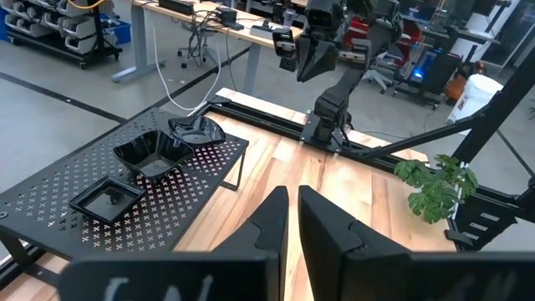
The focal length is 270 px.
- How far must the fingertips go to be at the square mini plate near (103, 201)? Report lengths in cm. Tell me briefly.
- From the end effector fingertips to the square mini plate near (103, 201) it is 33.0 centimeters.
